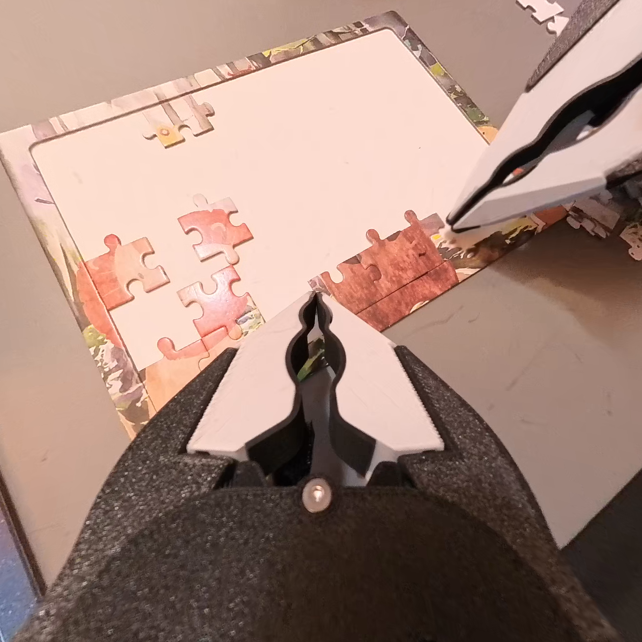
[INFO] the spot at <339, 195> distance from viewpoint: 17.6 cm
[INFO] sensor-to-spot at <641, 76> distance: 11.4 cm
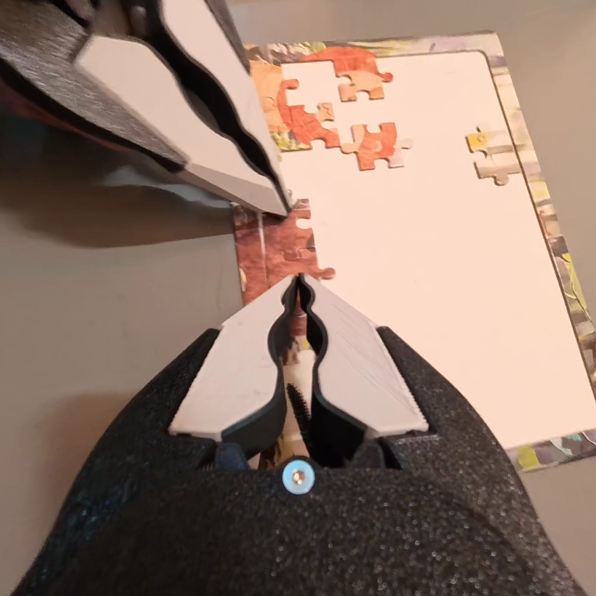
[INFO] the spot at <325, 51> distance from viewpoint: 20.0 cm
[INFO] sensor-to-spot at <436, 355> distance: 16.3 cm
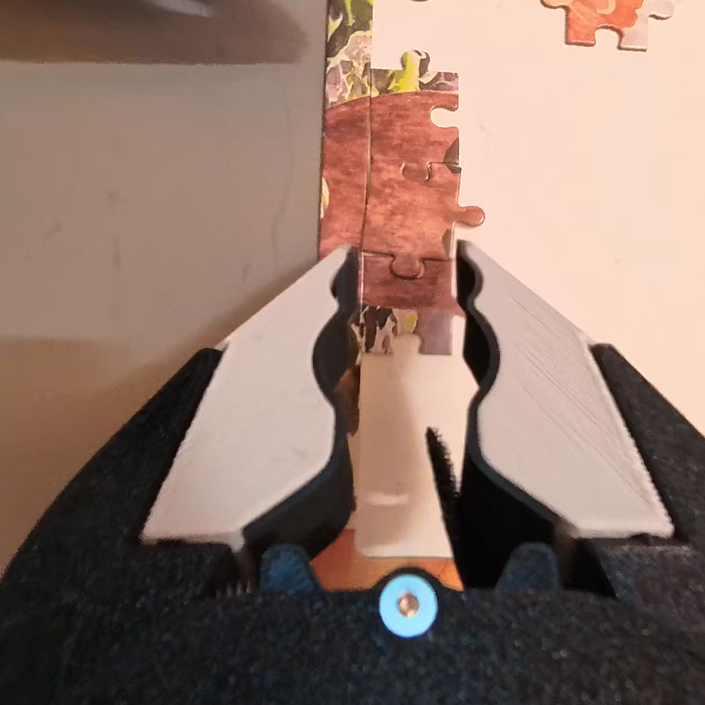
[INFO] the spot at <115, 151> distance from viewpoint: 16.9 cm
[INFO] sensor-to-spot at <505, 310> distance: 9.9 cm
